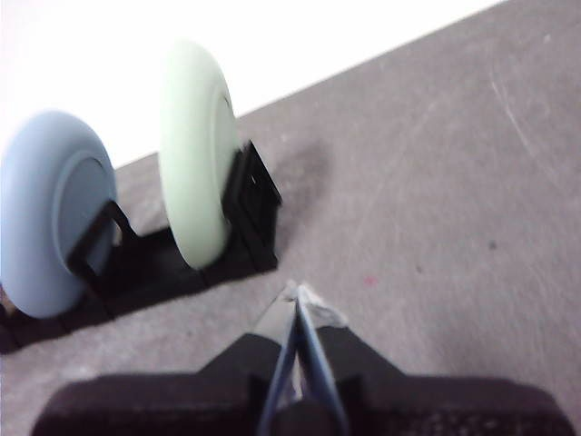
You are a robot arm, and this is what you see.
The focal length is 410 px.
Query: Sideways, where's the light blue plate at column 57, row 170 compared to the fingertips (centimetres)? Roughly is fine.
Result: left 21 cm
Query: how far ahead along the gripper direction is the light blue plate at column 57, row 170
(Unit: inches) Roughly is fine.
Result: 9 in
